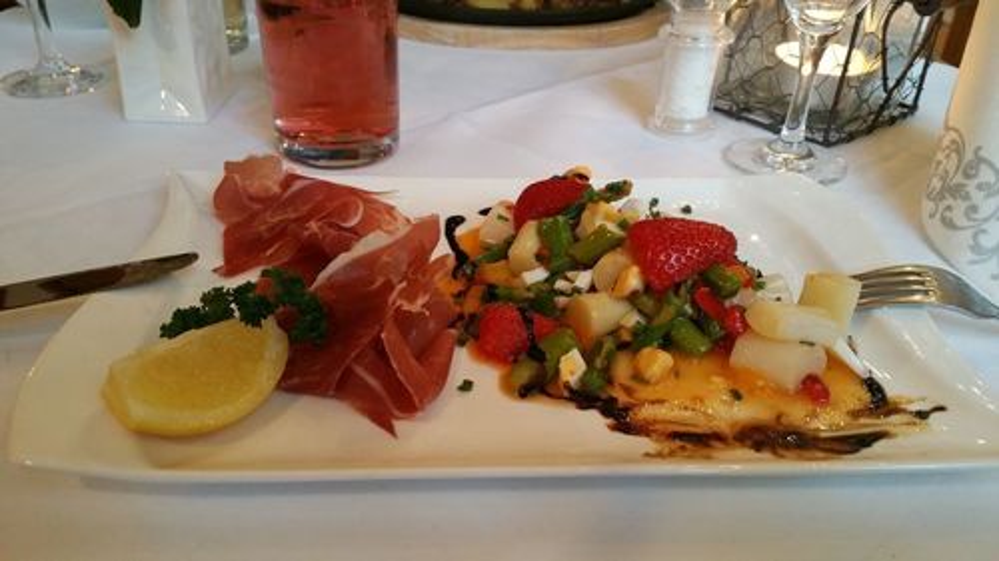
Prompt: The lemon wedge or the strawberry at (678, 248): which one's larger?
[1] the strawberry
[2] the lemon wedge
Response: 2

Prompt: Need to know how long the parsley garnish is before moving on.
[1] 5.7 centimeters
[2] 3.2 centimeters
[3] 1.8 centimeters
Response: 1

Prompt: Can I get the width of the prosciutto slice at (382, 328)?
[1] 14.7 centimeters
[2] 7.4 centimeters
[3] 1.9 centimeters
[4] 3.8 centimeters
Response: 2

